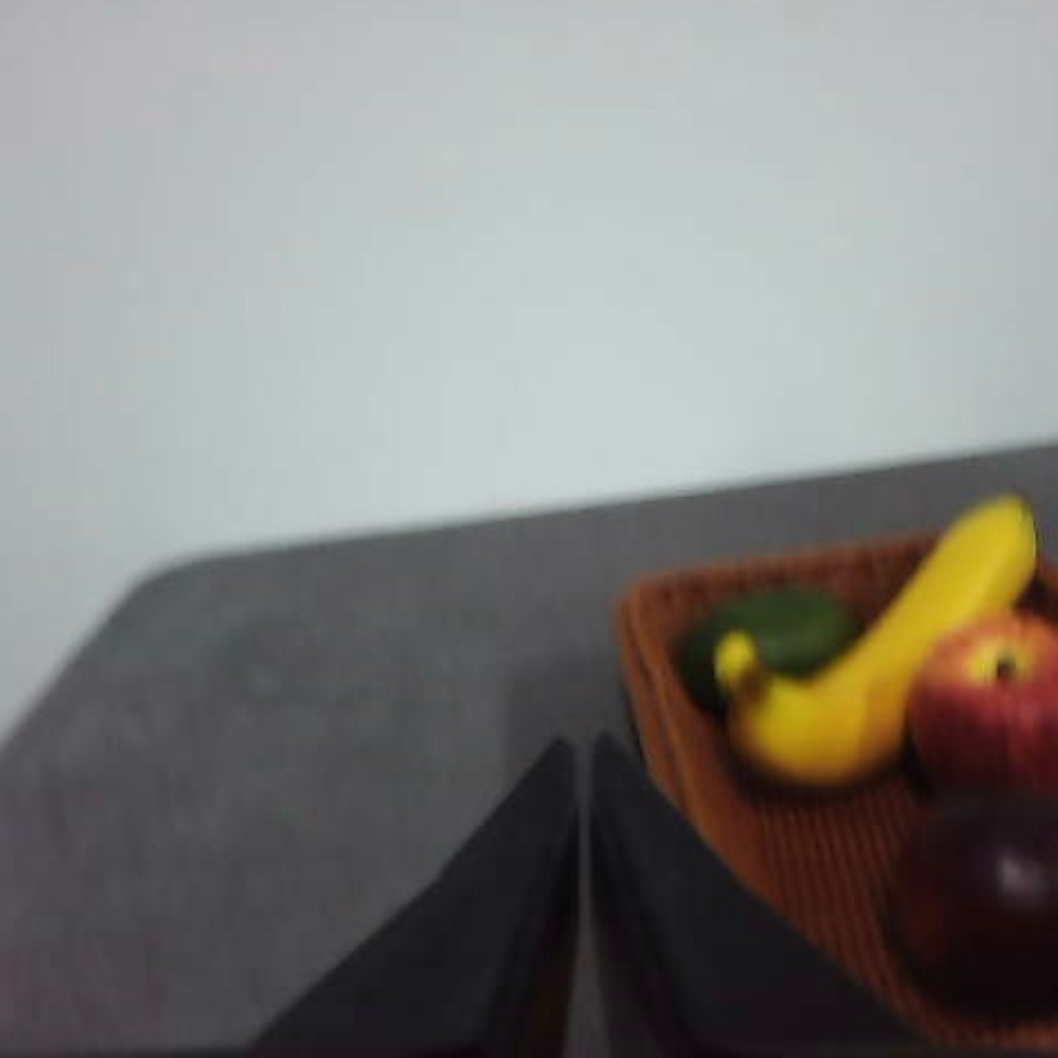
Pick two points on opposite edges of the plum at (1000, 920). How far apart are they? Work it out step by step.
Actual span: about 5.9 cm
Opposite edges: (1000, 795), (1000, 1014)
Span in pixels = 1014 - 795 = 219 px
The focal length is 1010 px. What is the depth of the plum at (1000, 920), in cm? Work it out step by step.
Depth = focal length * actual span / span in pixels = 1010 * 5.9 / 219 = 27.2 cm
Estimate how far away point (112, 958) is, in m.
0.378
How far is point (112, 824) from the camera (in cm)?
45.5
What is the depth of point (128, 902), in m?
0.405
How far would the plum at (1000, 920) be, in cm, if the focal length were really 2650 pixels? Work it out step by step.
Depth = focal length * actual span / span in pixels = 2650 * 5.9 / 219 = 71.4 cm
